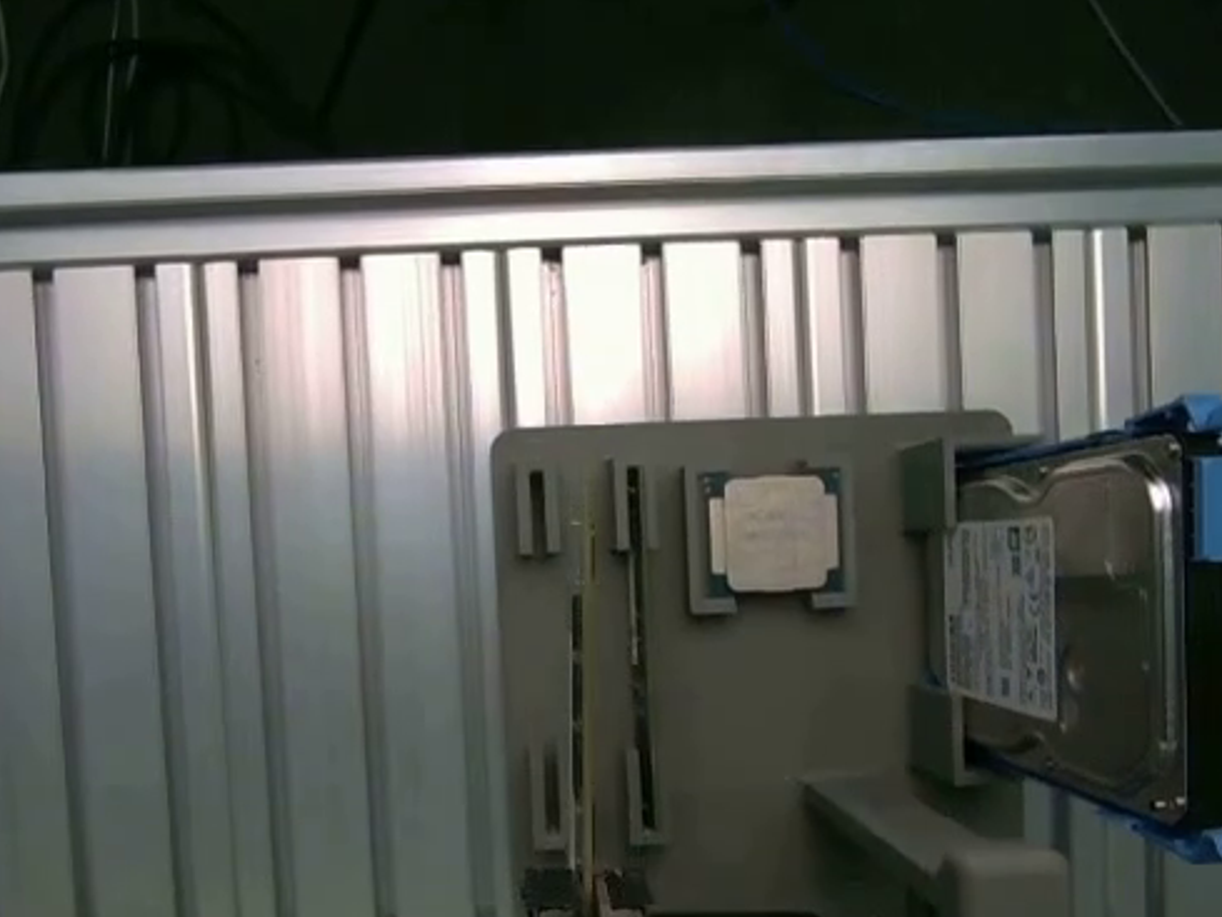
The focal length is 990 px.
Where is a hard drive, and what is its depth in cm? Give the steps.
Pixel: (1130, 715)
Opposite edges: (1097, 444), (1106, 804)
Apparent size = sqrt((1106 - 1097)^2 + (804 - 444)^2) = 360 px
Real size: about 10.2 cm
Depth = focal length * real size / apparent size = 990 * 10.2 / 360 = 28.1 cm
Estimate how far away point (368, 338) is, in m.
0.389
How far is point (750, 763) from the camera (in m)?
0.388
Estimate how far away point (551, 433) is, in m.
0.384
